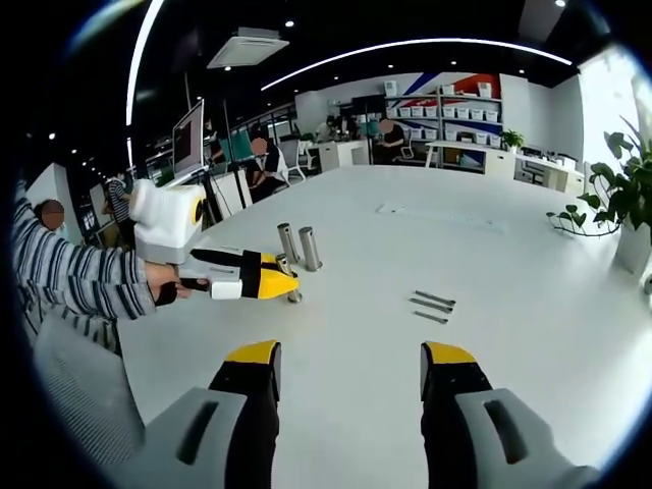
Which is nearer in depth, point 398,401 or point 315,295? -> point 398,401
Need to know how much deeper point 359,161 is than point 413,343. In centimetres, please. Digits only. -> 358.9
I want the one farther from the camera, point 395,414 or point 255,334. -> point 255,334
Does point 499,154 lie beyond 300 cm of the camera? Yes or no? -> no
Any idea how far point 499,154 is from point 413,343, in centimetres? Digits only. -> 281.1
How far off is point 315,295 from point 255,334, in centimetres? Digits only. -> 9.1
how far is it point 398,401 to point 359,161
In centimetres, please. Digits only. -> 405.5
